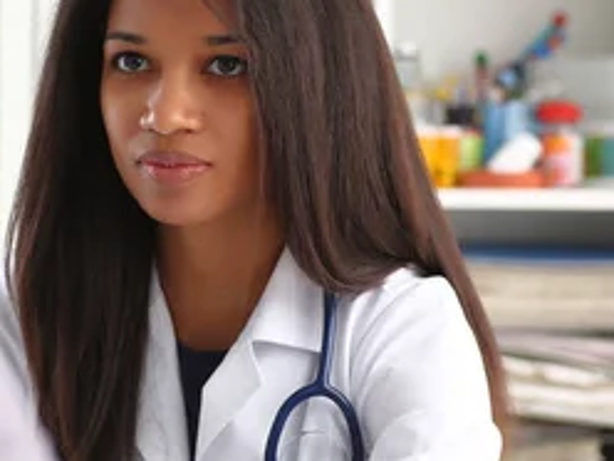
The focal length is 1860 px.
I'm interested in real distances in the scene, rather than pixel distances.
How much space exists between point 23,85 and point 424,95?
65 centimetres

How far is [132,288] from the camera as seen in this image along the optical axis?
5.76ft

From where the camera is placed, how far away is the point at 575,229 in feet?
10.4

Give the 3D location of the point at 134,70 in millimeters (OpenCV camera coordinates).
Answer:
(-156, -145, 1687)

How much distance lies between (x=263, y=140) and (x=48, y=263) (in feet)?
0.86

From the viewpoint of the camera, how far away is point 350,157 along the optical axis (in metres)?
1.67

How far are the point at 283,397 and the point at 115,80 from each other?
326 mm

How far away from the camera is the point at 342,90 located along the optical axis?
1.66m

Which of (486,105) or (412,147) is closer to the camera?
(412,147)

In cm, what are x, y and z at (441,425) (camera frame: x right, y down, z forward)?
(11, 16, 155)

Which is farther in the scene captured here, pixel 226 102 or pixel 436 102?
pixel 436 102

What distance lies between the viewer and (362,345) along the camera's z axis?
1.65m

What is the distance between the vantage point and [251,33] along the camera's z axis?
1.60 meters

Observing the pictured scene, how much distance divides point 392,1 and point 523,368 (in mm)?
647

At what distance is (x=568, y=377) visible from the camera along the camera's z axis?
2809 mm

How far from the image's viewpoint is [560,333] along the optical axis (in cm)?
286

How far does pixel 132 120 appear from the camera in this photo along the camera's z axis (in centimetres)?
166

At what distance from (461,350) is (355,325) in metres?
0.10

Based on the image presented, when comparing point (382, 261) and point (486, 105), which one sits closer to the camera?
point (382, 261)

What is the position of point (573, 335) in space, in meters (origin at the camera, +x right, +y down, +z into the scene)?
(0.40, 0.16, 2.87)

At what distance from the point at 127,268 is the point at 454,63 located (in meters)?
1.42
